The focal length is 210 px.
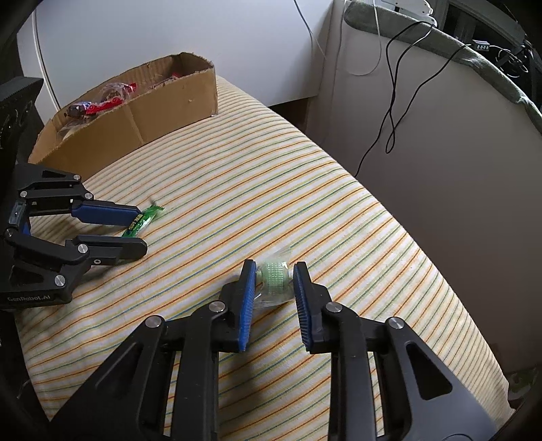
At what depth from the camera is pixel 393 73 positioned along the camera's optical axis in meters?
0.311

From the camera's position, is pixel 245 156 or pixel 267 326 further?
pixel 245 156

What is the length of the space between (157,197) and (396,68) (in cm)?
47.9

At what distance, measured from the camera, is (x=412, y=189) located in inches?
16.16

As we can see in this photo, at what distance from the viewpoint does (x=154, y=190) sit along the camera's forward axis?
0.163 metres

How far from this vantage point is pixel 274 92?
46.3cm

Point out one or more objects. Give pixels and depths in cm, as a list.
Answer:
- cardboard box (163, 102): 17.1 cm

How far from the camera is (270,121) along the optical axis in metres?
0.220

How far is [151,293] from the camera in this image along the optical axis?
11.7cm

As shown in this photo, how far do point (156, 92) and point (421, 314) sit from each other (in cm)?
30.1

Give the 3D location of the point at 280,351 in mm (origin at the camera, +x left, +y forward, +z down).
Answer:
(-5, 104, 81)

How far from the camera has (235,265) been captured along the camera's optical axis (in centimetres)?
13.2

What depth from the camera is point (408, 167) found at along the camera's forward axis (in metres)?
0.396

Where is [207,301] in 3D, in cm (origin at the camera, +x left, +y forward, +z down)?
(4.1, 11.8, 5.4)

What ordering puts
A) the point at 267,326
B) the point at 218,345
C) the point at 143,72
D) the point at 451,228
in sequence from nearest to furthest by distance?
the point at 218,345, the point at 267,326, the point at 143,72, the point at 451,228

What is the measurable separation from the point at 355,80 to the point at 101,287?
0.588m

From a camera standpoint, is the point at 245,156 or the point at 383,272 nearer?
the point at 383,272

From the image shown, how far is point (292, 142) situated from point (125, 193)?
172 millimetres
